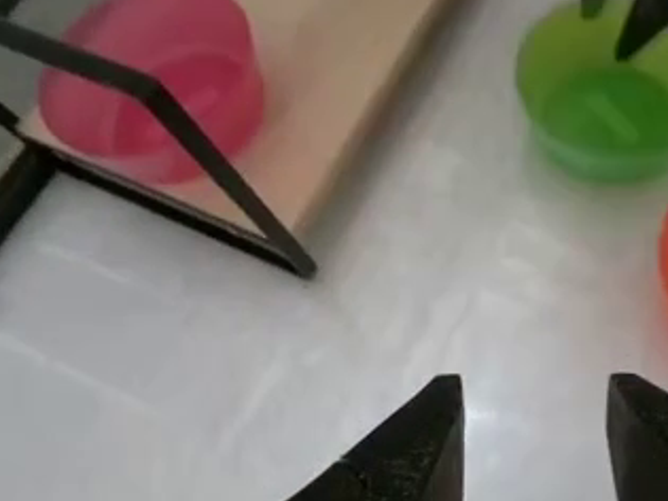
- Would you say point (529,291) sits under 230mm away from the camera?
- No.
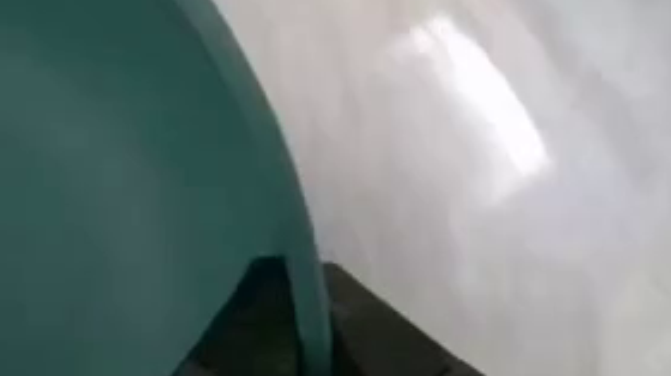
- Would you say point (375,108) sits under 500mm away from the camera?
- Yes.
